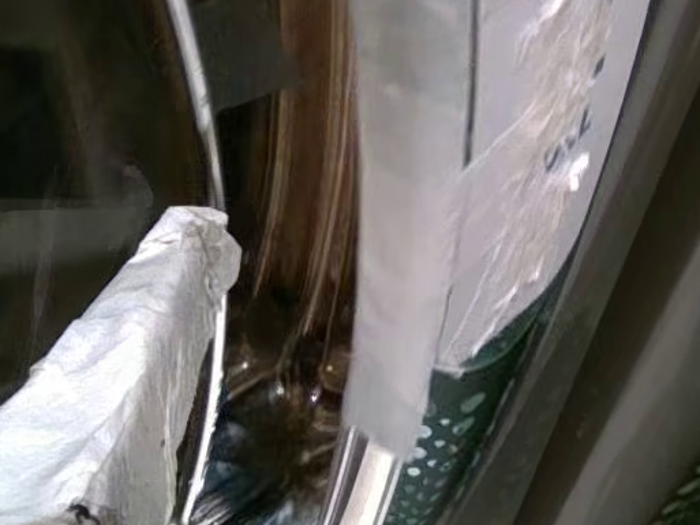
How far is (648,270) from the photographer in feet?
0.993

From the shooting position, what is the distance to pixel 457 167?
107 mm

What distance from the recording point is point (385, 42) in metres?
0.094

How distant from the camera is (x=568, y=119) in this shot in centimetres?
12.8

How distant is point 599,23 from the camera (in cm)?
12.0

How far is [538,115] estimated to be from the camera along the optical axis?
0.118 metres

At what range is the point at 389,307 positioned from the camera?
123 millimetres

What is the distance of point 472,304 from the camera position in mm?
133
